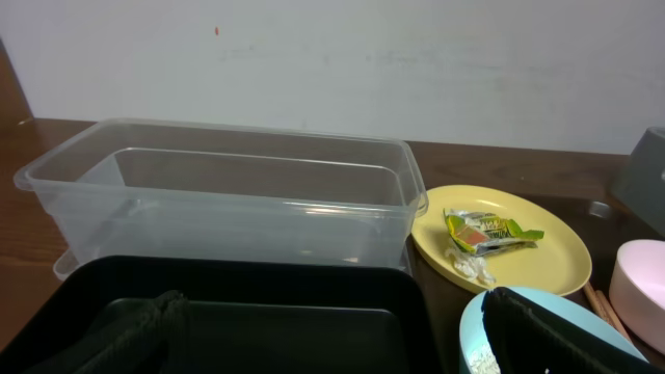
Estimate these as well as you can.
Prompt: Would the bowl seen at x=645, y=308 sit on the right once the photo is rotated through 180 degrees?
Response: no

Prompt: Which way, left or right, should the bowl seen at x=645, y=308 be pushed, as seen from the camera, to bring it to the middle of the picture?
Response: left

